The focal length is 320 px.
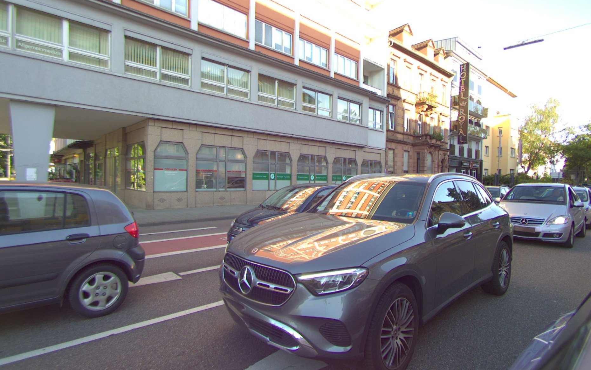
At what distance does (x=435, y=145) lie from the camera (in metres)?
30.5

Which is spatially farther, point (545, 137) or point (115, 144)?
point (545, 137)

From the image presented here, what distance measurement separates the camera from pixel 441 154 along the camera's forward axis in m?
34.1

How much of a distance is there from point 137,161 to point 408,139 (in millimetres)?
23191

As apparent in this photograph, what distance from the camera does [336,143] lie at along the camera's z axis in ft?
74.2

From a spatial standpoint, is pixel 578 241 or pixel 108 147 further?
pixel 108 147

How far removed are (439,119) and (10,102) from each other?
113 ft

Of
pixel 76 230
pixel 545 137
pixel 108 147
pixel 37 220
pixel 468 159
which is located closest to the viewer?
pixel 76 230

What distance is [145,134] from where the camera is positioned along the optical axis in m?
14.2

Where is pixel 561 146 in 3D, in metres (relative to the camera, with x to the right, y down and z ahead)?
(35.90, -4.95, 43.13)

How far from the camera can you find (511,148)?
44.8m

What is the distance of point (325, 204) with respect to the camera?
13.9 feet

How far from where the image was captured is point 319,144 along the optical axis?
21.6 meters

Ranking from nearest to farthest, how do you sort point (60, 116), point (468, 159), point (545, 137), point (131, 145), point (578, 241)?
1. point (578, 241)
2. point (60, 116)
3. point (131, 145)
4. point (468, 159)
5. point (545, 137)

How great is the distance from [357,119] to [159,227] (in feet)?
58.8

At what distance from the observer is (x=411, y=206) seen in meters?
3.51

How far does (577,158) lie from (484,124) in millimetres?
13197

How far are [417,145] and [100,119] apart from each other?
1023 inches

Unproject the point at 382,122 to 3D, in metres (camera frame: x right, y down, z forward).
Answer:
(7.35, -5.03, 26.64)

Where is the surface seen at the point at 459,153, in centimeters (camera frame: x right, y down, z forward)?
(1934, -357, 3760)

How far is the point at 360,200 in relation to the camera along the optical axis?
190 inches

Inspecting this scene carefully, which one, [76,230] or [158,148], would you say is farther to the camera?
[158,148]

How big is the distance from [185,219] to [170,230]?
2174mm
